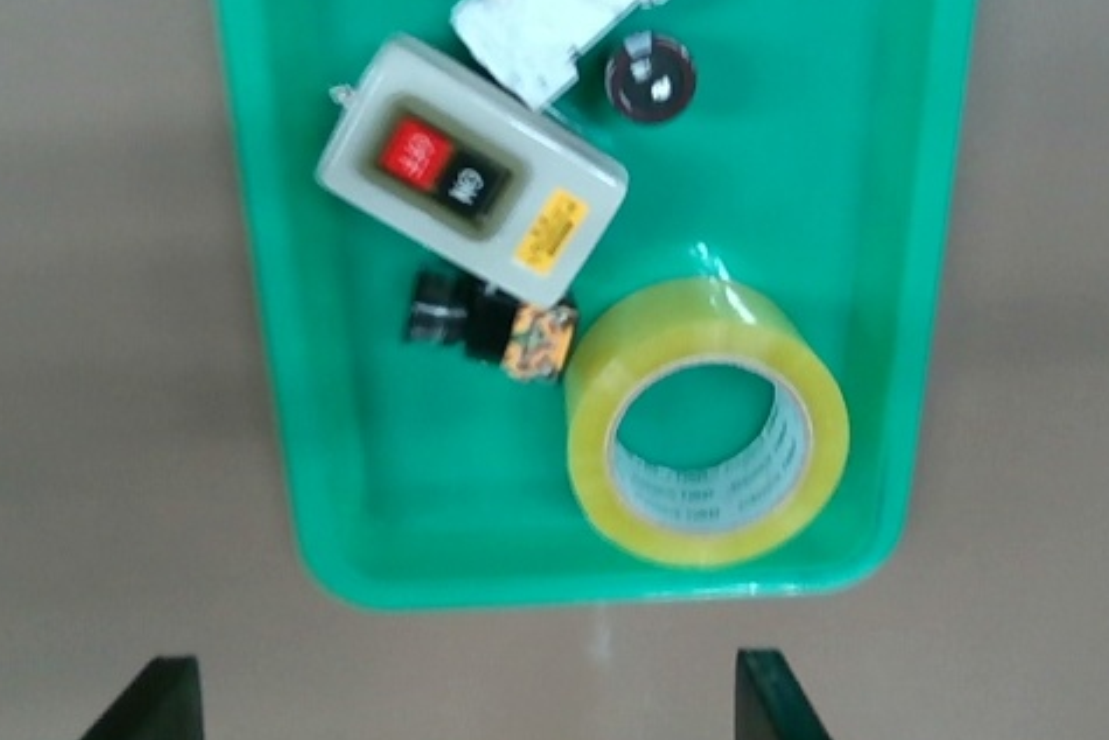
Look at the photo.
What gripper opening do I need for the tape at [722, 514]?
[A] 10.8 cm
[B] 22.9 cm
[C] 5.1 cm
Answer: A
